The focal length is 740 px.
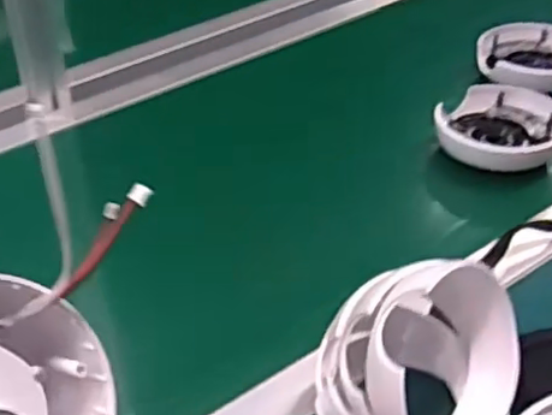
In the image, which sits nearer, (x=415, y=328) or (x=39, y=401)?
(x=39, y=401)

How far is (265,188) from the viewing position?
1.16 meters

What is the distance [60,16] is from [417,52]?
564 mm

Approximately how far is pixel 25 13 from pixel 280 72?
45.8 centimetres

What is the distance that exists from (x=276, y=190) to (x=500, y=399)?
28.44 inches

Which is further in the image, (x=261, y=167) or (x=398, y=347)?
(x=261, y=167)

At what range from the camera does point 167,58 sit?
915 mm

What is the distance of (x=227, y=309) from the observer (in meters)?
1.15

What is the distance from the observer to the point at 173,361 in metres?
1.12

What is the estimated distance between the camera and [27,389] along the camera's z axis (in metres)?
0.29

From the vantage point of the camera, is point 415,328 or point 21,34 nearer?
point 415,328

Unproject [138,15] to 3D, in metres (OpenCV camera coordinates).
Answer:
(-0.252, -0.354, 1.360)

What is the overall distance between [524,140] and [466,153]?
0.06 metres

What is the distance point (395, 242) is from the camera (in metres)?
1.17

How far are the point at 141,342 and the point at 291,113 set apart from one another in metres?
0.41

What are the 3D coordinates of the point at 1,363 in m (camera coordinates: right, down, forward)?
(-0.107, 0.061, 0.280)

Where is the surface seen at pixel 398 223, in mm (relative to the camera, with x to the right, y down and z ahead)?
(185, 24, 1166)

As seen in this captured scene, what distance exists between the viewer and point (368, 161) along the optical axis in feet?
3.80

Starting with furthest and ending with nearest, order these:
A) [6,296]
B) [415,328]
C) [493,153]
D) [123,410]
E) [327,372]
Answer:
[123,410] > [493,153] > [415,328] > [327,372] > [6,296]

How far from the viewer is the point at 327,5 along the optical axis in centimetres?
105.5

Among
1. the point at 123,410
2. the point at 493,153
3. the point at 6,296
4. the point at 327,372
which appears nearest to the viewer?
the point at 6,296

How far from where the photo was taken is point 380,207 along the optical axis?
1.17 m

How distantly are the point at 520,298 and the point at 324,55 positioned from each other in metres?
0.61
